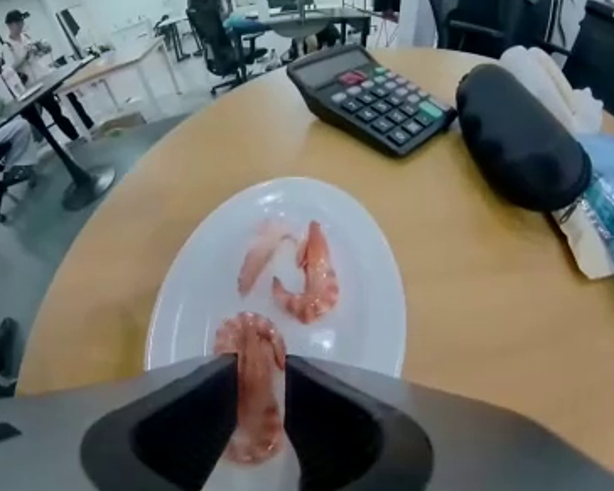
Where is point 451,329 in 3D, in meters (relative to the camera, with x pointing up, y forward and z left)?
(-0.046, 0.131, -0.079)

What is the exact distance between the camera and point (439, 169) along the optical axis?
199 millimetres

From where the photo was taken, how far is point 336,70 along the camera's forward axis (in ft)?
0.775

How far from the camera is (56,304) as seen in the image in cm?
12.8

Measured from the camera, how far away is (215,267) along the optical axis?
0.453ft

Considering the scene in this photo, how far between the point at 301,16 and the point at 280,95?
70.22 inches

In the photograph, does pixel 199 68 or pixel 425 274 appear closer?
pixel 425 274

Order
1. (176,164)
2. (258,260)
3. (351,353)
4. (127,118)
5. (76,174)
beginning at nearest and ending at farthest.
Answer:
1. (351,353)
2. (258,260)
3. (176,164)
4. (76,174)
5. (127,118)

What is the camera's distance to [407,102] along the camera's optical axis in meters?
0.223

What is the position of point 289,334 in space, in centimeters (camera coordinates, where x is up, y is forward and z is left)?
(-4.5, 12.5, 0.8)

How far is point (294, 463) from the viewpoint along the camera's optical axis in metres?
0.092

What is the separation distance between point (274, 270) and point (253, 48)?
101.16 inches

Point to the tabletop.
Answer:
(523, 351)

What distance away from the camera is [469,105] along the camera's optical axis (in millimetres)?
192

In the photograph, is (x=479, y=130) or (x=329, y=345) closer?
(x=329, y=345)

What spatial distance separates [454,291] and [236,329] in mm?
124

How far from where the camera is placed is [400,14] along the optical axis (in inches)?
61.11

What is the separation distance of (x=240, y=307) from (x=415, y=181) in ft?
0.515
